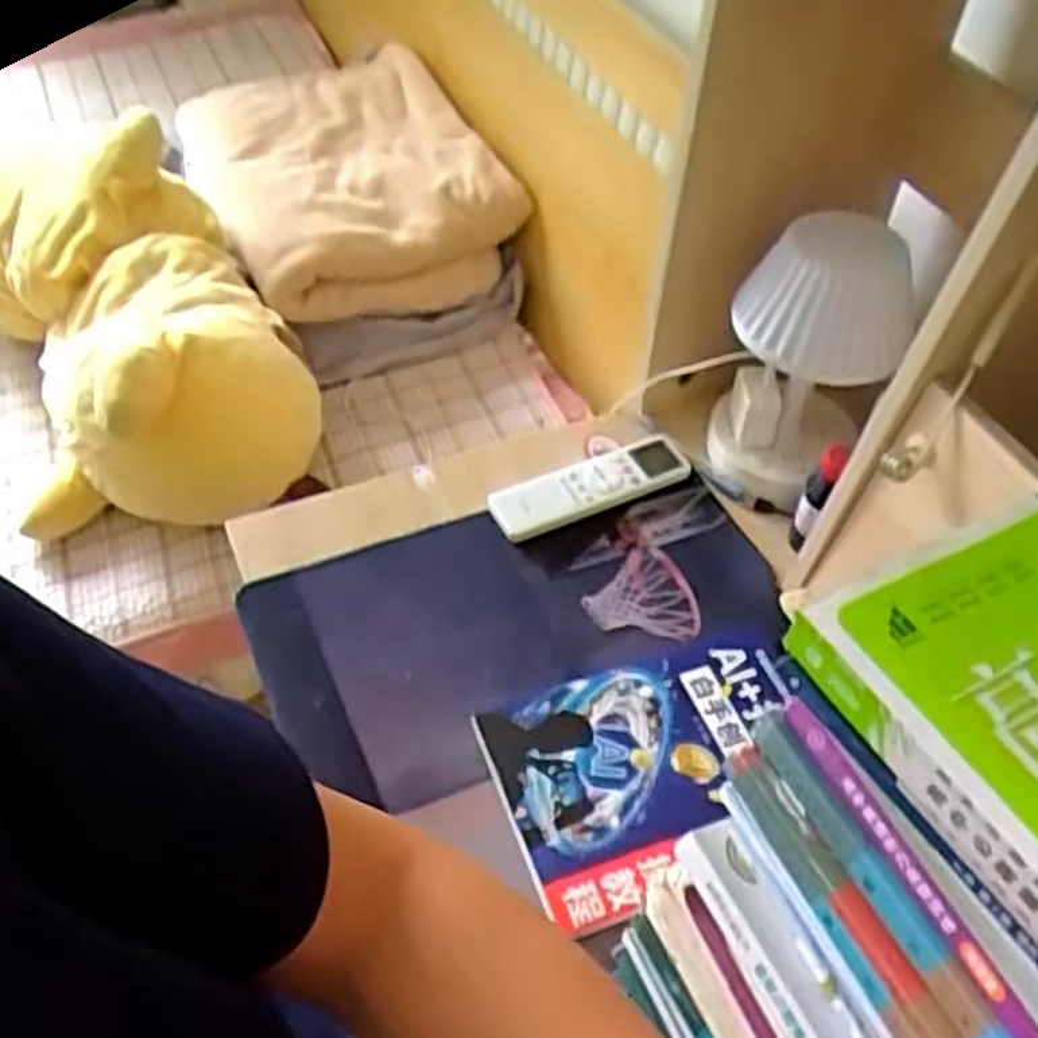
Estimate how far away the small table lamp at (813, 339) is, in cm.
77.8
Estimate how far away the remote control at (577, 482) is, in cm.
82.3
